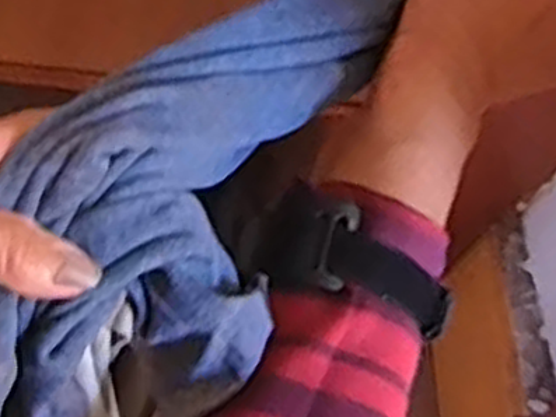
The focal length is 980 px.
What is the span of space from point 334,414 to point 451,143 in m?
0.124

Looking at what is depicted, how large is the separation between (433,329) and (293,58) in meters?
0.118

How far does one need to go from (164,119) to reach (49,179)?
0.046m

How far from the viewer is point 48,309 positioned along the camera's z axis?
1.031ft

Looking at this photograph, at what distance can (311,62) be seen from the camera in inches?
15.55

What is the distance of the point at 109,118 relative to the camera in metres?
0.319

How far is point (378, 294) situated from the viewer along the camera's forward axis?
36.7 cm

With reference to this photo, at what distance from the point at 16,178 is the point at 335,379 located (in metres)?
0.129

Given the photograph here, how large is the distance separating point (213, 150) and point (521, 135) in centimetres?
40.1

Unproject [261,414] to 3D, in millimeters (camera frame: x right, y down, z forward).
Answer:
(-6, 68, 335)

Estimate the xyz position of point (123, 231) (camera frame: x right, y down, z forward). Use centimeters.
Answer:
(-5.0, 0.7, 31.5)

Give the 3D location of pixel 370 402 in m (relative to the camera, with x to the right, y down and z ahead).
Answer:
(0.032, 0.067, 0.351)

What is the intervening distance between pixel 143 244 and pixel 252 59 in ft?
0.311

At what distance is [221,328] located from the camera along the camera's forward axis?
0.330 metres

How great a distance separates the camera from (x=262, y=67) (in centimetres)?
37.6

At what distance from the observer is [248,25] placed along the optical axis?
375mm

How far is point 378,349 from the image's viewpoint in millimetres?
355

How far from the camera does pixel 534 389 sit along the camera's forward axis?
64.0 cm
